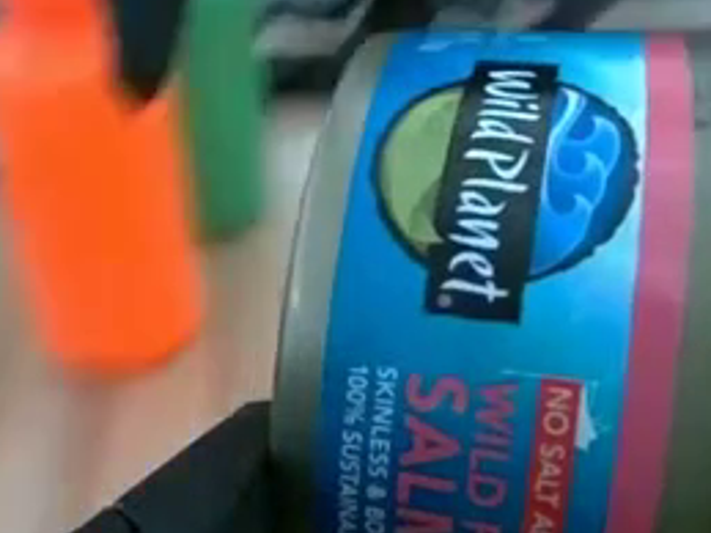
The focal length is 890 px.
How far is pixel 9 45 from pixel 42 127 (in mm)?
31

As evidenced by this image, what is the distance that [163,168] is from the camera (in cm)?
35.5

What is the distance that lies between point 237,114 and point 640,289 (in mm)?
394

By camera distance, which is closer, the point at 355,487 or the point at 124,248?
the point at 355,487

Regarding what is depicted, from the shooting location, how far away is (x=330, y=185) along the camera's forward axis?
0.088 m

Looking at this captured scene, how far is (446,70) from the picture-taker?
3.61 inches

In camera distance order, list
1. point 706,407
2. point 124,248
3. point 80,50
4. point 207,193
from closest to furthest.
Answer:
point 706,407 → point 80,50 → point 124,248 → point 207,193

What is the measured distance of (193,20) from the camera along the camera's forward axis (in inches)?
16.43

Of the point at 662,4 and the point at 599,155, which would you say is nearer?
the point at 599,155

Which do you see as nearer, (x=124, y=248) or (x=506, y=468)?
(x=506, y=468)

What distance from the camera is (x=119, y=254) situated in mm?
354

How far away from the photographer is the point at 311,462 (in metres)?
0.084

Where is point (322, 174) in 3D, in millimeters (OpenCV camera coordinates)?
(-3, -9, 89)

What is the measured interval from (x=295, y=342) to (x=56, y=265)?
0.955ft

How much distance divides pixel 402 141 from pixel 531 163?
0.013 m

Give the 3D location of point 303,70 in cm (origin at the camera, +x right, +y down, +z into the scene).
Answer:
(-3.9, -14.9, 67.9)

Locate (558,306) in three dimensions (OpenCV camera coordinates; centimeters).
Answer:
(1.8, 0.4, 7.8)

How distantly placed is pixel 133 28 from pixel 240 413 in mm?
88

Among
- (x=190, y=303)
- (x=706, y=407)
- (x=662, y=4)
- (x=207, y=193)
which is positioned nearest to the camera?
(x=706, y=407)

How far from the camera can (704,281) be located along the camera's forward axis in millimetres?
76

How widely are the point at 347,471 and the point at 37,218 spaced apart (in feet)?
0.946

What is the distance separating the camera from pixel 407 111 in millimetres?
89

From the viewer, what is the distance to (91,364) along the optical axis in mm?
378
